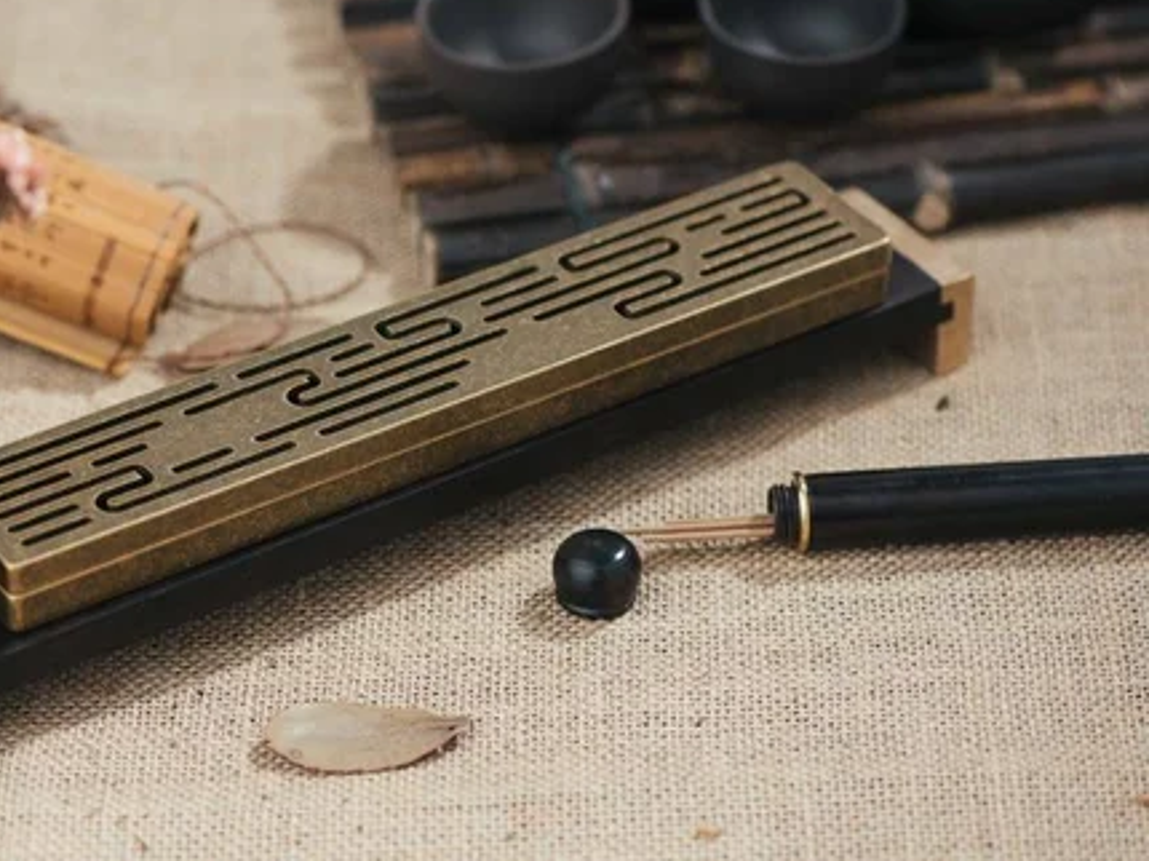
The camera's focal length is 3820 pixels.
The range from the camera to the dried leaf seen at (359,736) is 0.784 m.
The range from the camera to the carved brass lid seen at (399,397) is 0.805 m.
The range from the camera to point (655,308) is 0.829 m.
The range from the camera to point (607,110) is 0.948 m.
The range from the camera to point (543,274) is 0.841 m.
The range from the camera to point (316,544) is 0.796 m.
